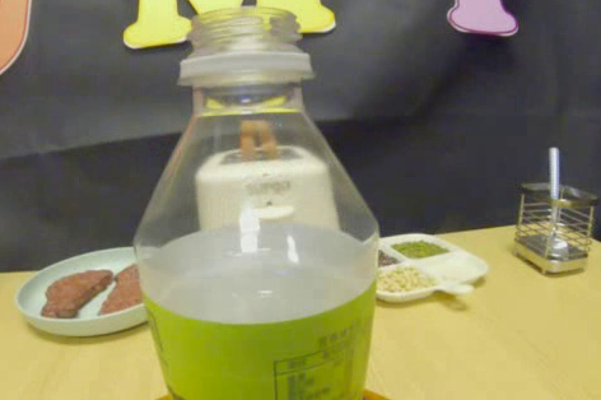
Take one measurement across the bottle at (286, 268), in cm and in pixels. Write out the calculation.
Physical size: about 5.7 cm
Edges: (144, 299), (375, 249)
Apparent size = sqrt((375 - 144)^2 + (299 - 249)^2) = 236 px
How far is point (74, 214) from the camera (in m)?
0.565
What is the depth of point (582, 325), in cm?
28.9
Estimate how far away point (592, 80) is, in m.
0.580
